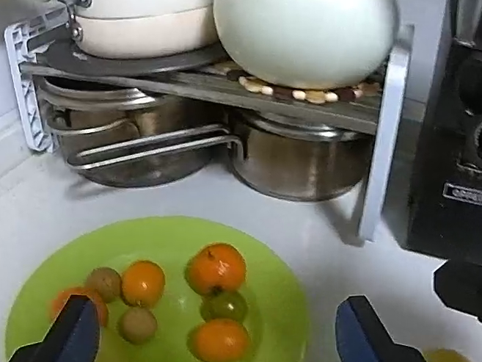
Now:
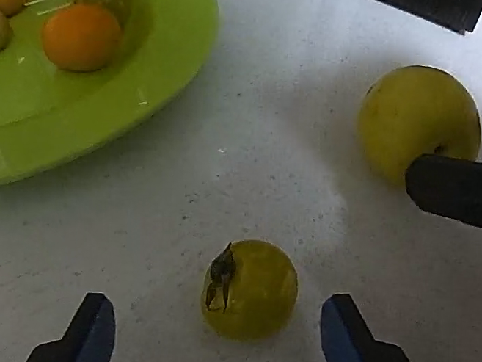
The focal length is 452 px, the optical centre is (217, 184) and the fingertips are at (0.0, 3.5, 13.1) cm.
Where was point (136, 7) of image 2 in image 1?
[245, 300]
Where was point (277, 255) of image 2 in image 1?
out of view
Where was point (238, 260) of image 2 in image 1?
out of view
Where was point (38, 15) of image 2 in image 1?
[172, 306]
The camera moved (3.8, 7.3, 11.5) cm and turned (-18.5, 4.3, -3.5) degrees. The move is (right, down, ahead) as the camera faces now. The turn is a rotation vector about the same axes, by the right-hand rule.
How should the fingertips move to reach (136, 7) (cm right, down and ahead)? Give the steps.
Match in image 1: (245, 300)
Lens distortion: too large to triangulate
Estimated depth: about 23.0 cm
Right of the camera: about -4.4 cm
Down from the camera: about -9.6 cm
Offset = (right, down, depth) - fingertips = (-4.4, -9.6, 23.0) - (0.0, 3.5, 13.1) = (-4.4, -13.1, 9.9) cm
If I closed now, would that point be between the fingertips? no
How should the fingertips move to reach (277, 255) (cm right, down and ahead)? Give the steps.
Match in image 1: out of view, so can't triangulate
Estimated depth: about 13.1 cm
Right of the camera = (x - centre x) * depth / focal length = (277 - 217) * 13.1 / 452 = 1.7 cm
Down from the camera = (y - centre y) * depth / focal length = (255 - 184) * 13.1 / 452 = 2.1 cm
Offset = (right, down, depth) - fingertips = (1.7, 2.1, 13.1) - (0.0, 3.5, 13.1) = (1.7, -1.4, 0.0) cm
If I closed now, would that point be between the fingertips? maybe
